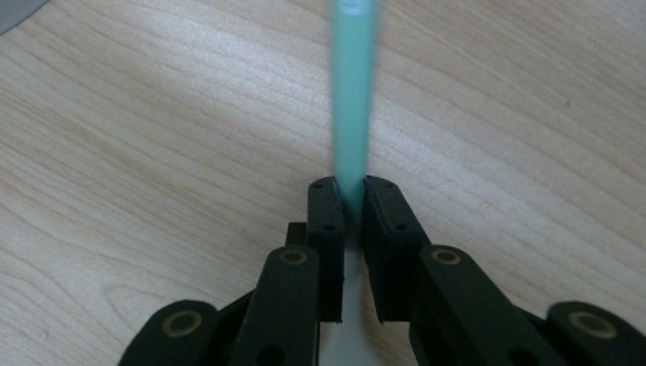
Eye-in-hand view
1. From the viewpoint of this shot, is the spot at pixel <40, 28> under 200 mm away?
yes
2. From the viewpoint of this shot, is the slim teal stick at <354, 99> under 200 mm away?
yes
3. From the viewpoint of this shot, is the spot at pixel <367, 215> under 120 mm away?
yes
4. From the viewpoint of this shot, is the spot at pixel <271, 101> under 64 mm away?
no
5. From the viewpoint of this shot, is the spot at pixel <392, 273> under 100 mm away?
yes
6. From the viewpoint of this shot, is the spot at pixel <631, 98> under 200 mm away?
yes
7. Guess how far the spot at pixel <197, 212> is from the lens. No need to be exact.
114 mm
